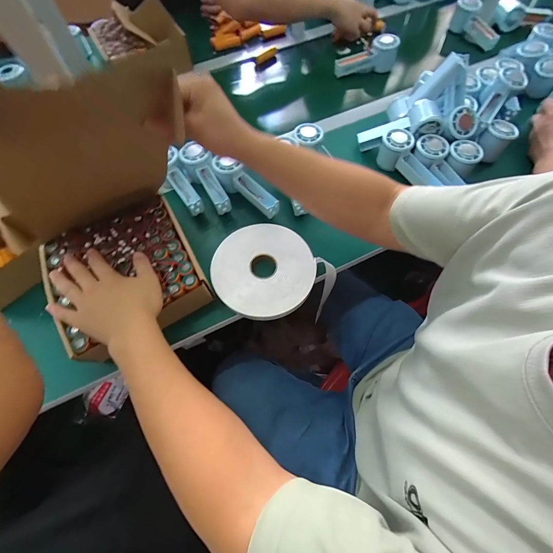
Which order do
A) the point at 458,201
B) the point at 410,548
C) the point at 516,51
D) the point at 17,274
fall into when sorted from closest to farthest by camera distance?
the point at 410,548 → the point at 458,201 → the point at 17,274 → the point at 516,51

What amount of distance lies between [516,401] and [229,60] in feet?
2.972

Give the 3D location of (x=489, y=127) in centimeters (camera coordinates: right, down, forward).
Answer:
(39.8, -27.8, 53.5)

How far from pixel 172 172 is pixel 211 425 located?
449 mm

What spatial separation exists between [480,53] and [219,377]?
1.019 metres

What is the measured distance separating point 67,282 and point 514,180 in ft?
1.763

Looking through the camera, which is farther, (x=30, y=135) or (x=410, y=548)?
(x=30, y=135)

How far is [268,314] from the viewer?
1.436 ft

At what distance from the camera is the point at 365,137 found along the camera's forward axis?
58.8cm

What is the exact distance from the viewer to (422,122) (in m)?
0.527

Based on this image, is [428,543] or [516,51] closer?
[428,543]

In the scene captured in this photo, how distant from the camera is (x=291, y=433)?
19.83 inches

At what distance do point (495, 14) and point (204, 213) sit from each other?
0.876m

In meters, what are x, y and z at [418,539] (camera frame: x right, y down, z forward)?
(0.097, 0.179, 0.196)

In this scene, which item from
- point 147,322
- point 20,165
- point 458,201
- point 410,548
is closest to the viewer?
point 410,548

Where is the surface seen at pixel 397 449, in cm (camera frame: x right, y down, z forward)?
(11.2, 15.9, 26.3)

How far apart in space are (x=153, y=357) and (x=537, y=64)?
908mm

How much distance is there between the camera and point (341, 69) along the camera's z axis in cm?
69.4

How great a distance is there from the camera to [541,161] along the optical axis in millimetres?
533

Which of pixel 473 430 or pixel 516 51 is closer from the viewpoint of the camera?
pixel 473 430

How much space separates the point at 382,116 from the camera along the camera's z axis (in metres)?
0.623

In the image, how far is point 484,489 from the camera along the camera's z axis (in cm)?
17.5

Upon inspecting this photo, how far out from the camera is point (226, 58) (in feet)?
2.439
